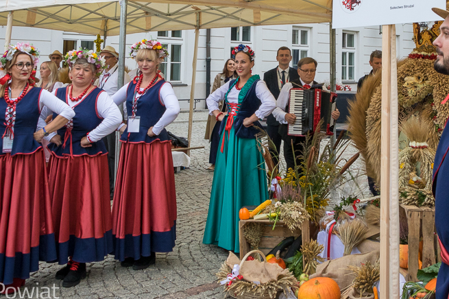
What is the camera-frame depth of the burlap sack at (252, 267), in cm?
331.1
